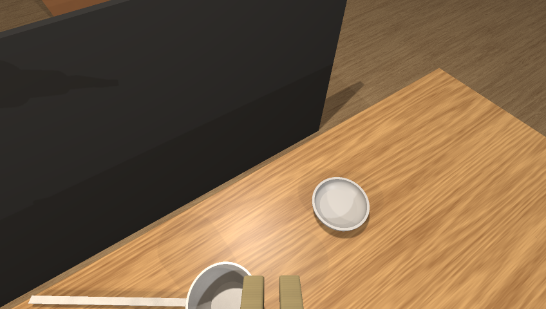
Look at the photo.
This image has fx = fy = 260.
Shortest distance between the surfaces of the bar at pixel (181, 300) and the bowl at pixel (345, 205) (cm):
21.9
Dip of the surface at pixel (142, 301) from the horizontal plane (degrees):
0
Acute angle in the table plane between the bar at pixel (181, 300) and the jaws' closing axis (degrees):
2
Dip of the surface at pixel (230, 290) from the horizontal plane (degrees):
0
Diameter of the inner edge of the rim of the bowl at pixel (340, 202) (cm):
8.4
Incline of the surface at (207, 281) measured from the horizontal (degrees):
81
